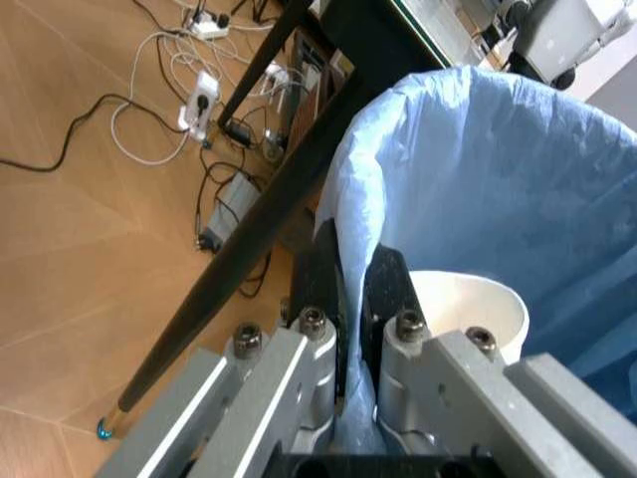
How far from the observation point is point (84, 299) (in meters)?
0.740

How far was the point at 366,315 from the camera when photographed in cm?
10.2

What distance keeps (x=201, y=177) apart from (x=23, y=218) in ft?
1.632

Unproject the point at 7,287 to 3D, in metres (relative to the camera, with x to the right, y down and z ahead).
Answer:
(-0.656, 0.070, 0.661)

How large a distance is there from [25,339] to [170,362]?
36.6cm

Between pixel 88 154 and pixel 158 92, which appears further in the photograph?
pixel 158 92

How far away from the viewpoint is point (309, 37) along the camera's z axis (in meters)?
1.917

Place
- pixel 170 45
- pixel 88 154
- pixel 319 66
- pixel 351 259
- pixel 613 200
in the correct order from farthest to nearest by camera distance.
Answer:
pixel 319 66
pixel 170 45
pixel 88 154
pixel 613 200
pixel 351 259

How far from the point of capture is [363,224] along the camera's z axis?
11.7 cm

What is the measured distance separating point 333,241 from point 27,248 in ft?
2.908

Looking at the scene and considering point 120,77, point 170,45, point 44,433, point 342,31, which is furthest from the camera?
point 170,45

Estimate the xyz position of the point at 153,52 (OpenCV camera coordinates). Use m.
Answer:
(-0.643, -0.556, 1.228)

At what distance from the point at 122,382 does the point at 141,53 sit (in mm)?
930

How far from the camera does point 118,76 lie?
3.520 feet

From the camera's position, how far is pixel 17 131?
79.8cm

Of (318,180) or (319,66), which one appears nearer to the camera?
(318,180)

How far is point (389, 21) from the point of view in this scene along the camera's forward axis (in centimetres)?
23.1

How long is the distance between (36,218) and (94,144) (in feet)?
0.793

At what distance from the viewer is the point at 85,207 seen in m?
0.827

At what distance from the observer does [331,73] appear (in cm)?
130.0

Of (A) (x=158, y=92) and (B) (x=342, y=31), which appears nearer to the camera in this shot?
(B) (x=342, y=31)

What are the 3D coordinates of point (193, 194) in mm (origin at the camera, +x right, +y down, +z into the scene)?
(-421, -121, 1071)

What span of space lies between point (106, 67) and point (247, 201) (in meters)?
0.573
